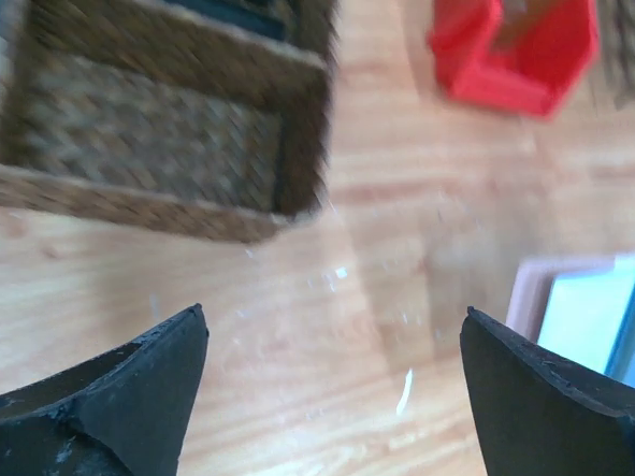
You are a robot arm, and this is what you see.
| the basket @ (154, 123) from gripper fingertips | 8.3 in |
